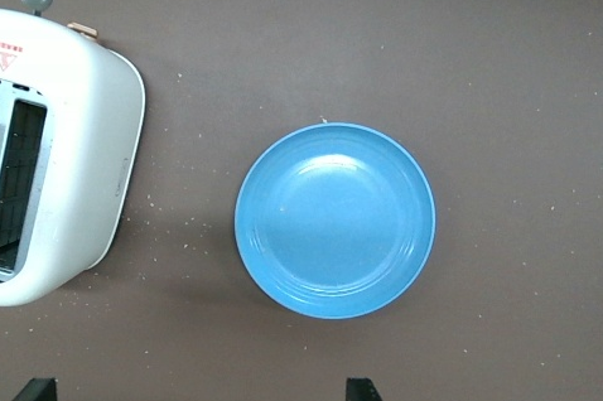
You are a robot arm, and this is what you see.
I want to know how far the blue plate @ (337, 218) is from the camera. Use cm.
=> It's roughly 50.0 cm from the lens.
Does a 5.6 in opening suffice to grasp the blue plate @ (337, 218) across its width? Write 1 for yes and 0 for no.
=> 0
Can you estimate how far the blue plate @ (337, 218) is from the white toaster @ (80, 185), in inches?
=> Straight line: 10.2 in.
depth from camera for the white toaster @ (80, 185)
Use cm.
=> The white toaster @ (80, 185) sits about 36.7 cm away.
